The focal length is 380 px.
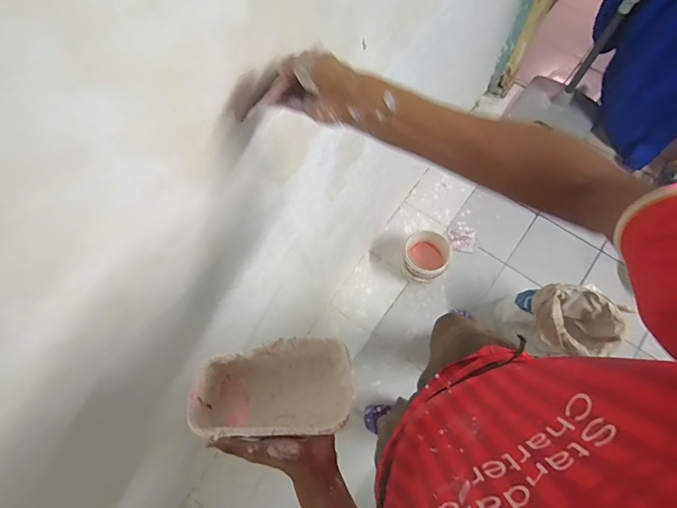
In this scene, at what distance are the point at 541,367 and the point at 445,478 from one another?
0.18 meters

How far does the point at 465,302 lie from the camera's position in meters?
1.56

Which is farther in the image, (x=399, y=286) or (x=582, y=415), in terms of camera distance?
(x=399, y=286)

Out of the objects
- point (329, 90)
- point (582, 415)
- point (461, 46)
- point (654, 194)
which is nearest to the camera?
point (654, 194)

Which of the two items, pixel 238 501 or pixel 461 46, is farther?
pixel 461 46

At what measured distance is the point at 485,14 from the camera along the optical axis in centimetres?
152.4

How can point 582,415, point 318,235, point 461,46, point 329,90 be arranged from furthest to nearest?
1. point 461,46
2. point 318,235
3. point 329,90
4. point 582,415

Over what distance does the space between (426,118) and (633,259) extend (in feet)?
0.70

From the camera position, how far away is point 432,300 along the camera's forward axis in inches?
62.57

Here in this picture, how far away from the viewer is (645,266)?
0.27 m

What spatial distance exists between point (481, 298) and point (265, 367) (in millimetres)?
1252

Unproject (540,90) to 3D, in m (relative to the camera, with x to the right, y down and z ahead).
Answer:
(0.925, -0.751, 1.740)

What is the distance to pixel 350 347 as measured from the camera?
1.56 meters

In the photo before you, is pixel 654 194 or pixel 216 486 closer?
pixel 654 194

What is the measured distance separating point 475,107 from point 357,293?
3.697 feet

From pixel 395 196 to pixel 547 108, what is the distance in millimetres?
830

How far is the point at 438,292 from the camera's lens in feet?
5.20

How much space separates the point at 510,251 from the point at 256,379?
4.417 feet

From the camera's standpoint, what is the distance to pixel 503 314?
1.42 meters

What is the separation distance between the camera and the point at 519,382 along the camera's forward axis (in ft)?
1.51

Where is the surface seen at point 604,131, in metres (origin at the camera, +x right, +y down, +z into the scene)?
(1.257, -0.581, 1.796)

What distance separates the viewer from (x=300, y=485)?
439 millimetres

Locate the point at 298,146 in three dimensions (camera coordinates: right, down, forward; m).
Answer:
(-0.069, -0.188, 0.665)
